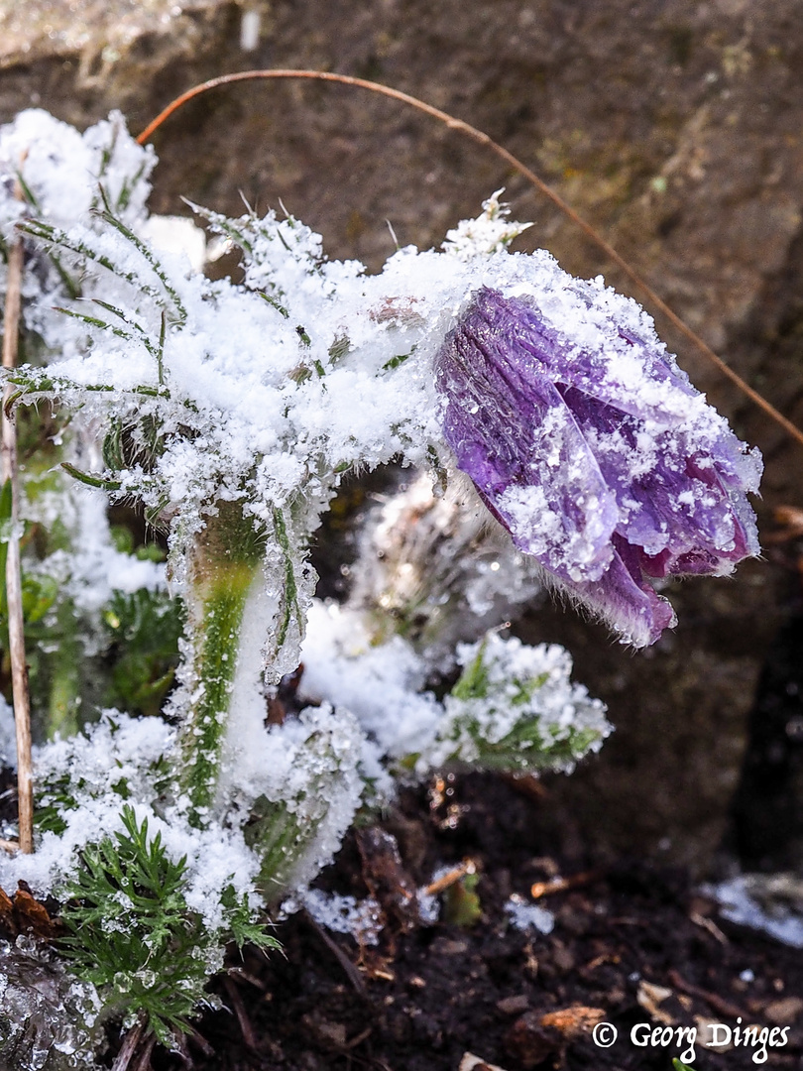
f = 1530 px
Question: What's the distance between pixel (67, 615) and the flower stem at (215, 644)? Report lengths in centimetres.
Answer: 4.0 centimetres.

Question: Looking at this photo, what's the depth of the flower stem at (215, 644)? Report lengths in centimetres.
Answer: 16.1 centimetres.

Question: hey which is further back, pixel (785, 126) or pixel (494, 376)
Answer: Pixel (785, 126).

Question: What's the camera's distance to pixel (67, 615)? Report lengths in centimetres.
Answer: 19.5 centimetres.

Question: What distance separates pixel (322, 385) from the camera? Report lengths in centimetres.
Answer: 15.3 centimetres.

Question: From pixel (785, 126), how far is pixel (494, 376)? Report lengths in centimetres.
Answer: 11.0 centimetres.

